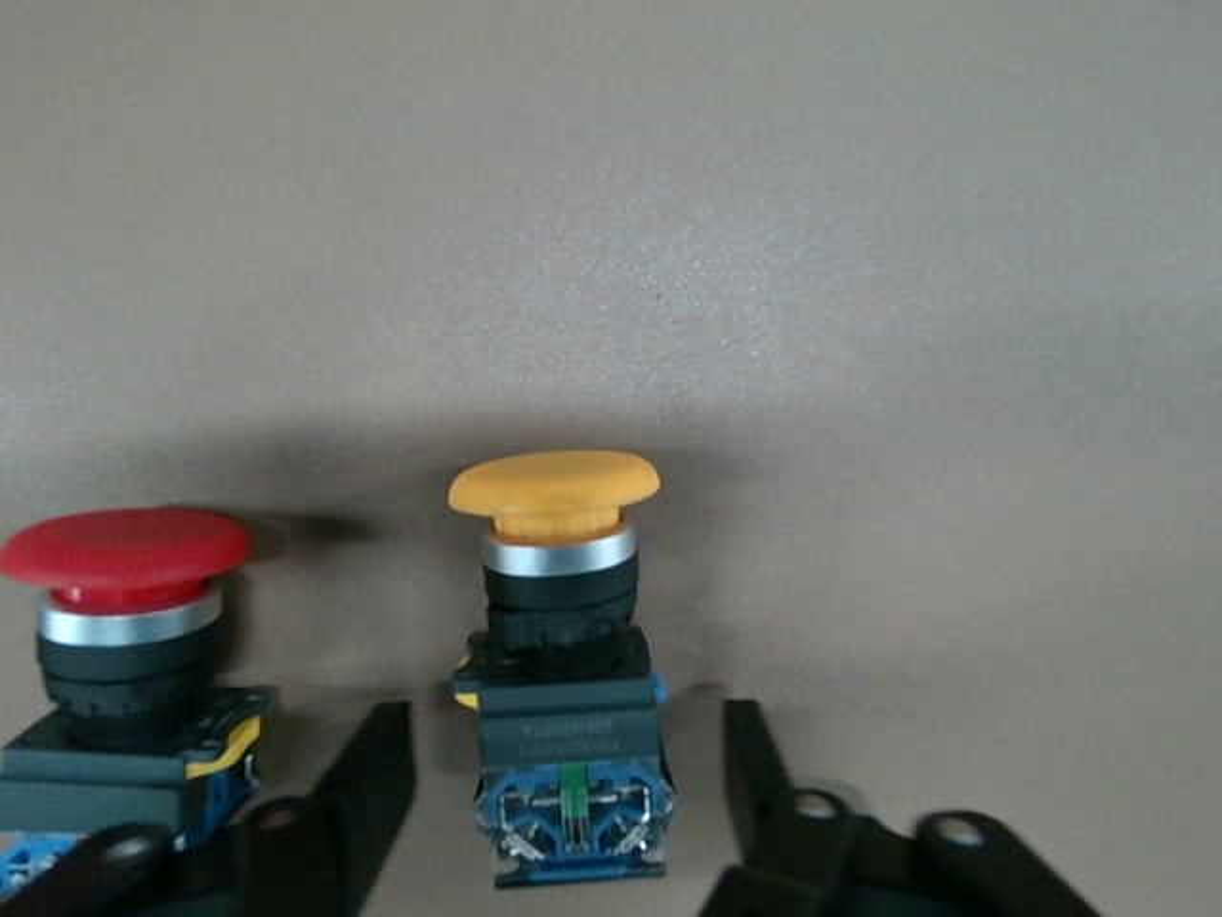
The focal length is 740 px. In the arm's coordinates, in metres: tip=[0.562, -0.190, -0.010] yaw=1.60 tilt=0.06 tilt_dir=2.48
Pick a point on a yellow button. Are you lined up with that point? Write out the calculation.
Yellow button: pixel (558, 575)
Where the gripper would land: (566, 730)
Offset right in the picture: about -0.001 m
Offset up in the picture: about 0.039 m
Picture right, in the arm's axes = (cos(yaw), sin(yaw)) = (cos(1.60), sin(1.60)) = (-0.029, 1.000)
Picture up, in the arm's axes = (-sin(yaw), cos(yaw)) = (-1.000, -0.029)
Move = offset right * picture right + offset up * picture up = -0.001 * (-0.029, 1.000) + 0.039 * (-1.000, -0.029) = (-0.039, -0.002) m
Goal = tip + move = (0.562, -0.190) + (-0.039, -0.002) = (0.523, -0.192) m
Length of the move = sqrt((-0.039)^2 + (-0.002)^2) = 0.039 m
Lined up (within 0.02 m)? 0.039 >= 0.02, so no
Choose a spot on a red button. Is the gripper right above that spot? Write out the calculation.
Red button: pixel (125, 614)
Where the gripper would land: (566, 730)
Offset right in the picture: about -0.079 m
Offset up in the picture: about 0.035 m
Picture right, in the arm's axes = (cos(yaw), sin(yaw)) = (cos(1.60), sin(1.60)) = (-0.029, 1.000)
Picture up, in the arm's axes = (-sin(yaw), cos(yaw)) = (-1.000, -0.029)
Move = offset right * picture right + offset up * picture up = -0.079 * (-0.029, 1.000) + 0.035 * (-1.000, -0.029) = (-0.033, -0.080) m
Goal = tip + move = (0.562, -0.190) + (-0.033, -0.080) = (0.529, -0.270) m
Length of the move = sqrt((-0.033)^2 + (-0.080)^2) = 0.087 m
Lined up (within 0.02 m)? 0.087 >= 0.02, so no
